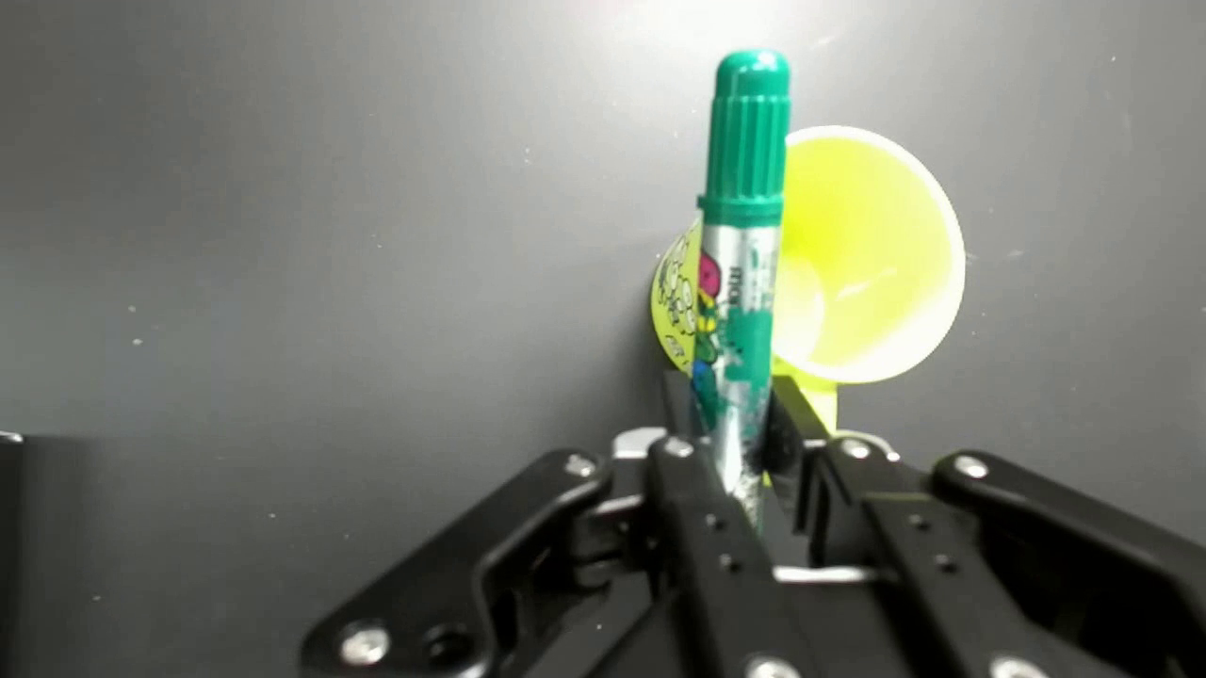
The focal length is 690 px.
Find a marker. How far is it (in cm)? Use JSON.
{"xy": [751, 104], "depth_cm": 13.7}
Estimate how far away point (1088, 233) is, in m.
0.36
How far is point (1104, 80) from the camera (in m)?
0.38
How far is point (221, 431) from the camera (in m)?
0.27
